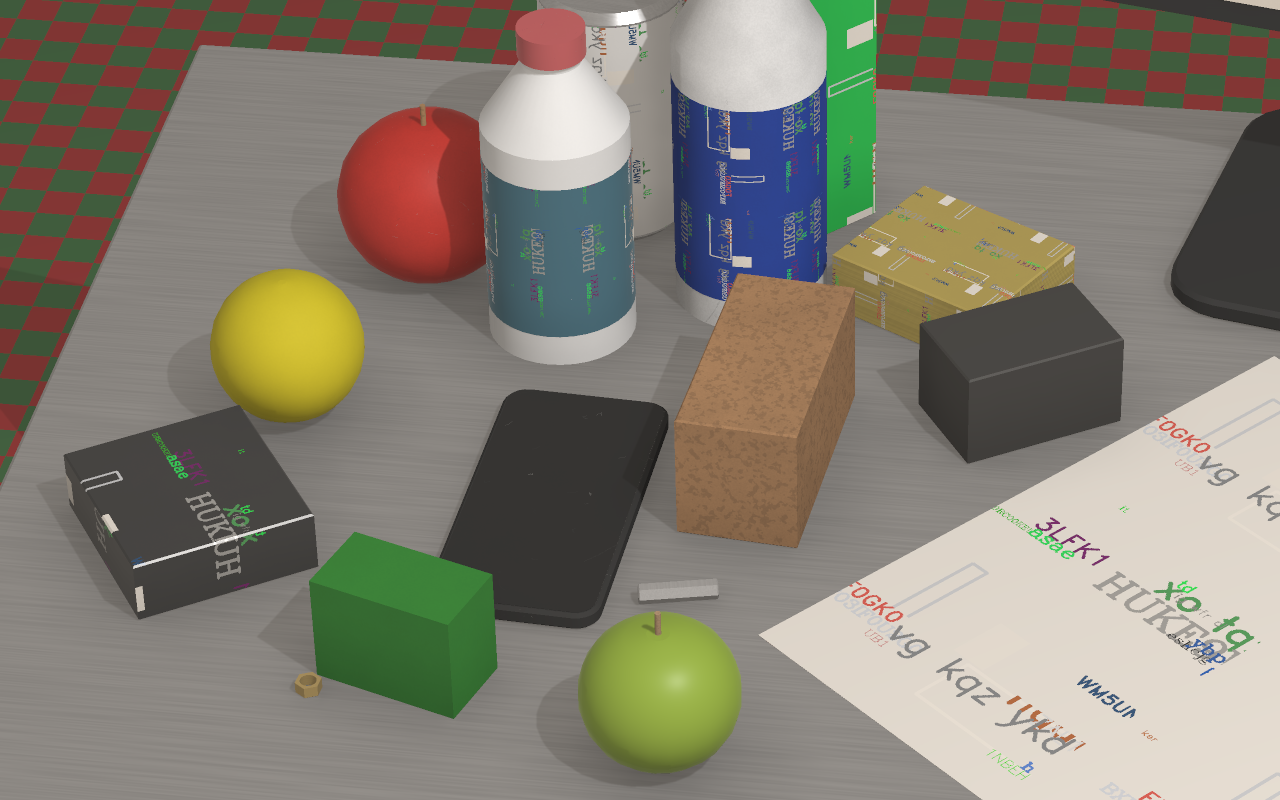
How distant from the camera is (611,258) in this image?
2016mm

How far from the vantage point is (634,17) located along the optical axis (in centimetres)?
204.4

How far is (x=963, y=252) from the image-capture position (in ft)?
6.719

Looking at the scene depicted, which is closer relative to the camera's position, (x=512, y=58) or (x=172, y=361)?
(x=172, y=361)

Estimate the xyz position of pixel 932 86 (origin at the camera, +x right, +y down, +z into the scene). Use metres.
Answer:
(0.251, -0.269, 3.967)

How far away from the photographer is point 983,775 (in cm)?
180.7

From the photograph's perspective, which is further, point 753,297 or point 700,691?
point 753,297

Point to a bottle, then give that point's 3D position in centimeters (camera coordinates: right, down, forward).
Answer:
(557, 200), at (-3.5, -8.6, 198.7)

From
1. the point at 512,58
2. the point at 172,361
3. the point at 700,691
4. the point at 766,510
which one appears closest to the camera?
the point at 700,691

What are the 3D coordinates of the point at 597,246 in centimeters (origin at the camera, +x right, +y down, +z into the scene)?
(-1.8, -6.7, 200.7)

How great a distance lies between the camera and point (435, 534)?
1941mm

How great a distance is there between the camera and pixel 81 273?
12.368 ft

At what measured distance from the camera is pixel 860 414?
2002 millimetres

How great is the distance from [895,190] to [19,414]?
159.3cm

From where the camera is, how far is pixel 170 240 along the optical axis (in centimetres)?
212.5

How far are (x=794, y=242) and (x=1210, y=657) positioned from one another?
29.3 centimetres

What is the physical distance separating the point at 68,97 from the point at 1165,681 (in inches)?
89.83

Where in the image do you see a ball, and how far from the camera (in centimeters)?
[287,345], 196.4 centimeters

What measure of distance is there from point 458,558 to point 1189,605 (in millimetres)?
301
